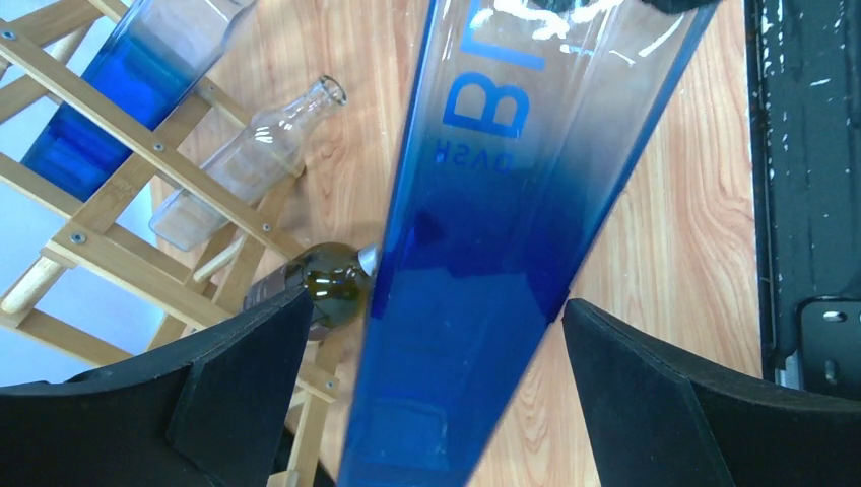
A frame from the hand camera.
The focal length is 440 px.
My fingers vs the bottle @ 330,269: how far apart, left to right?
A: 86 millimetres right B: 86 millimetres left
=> B
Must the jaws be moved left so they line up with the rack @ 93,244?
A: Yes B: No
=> A
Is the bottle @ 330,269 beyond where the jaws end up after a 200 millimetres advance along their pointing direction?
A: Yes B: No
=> B
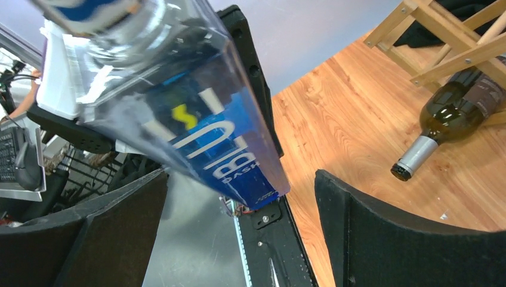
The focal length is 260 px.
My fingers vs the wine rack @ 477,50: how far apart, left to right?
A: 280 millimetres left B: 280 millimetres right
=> B
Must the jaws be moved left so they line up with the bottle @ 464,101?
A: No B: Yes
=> A
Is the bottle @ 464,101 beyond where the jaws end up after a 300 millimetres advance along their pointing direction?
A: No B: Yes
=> A
